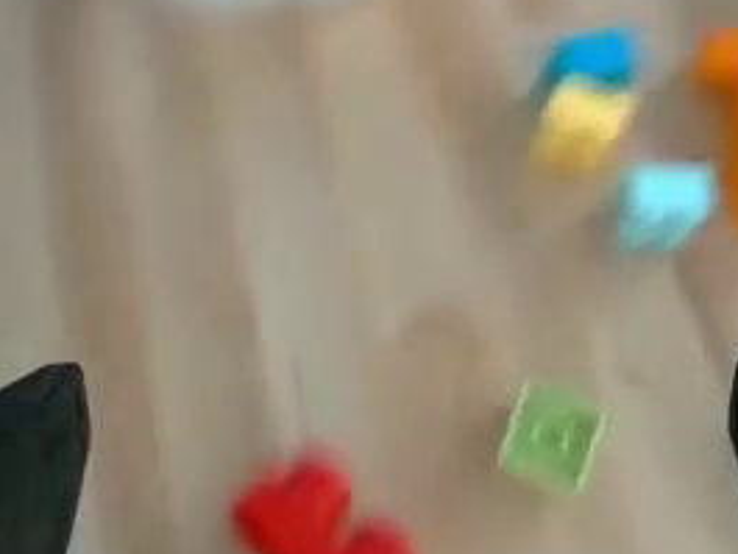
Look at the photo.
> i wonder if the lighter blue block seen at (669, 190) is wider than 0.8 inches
Yes.
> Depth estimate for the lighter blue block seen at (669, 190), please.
Approximately 36.2 centimeters.
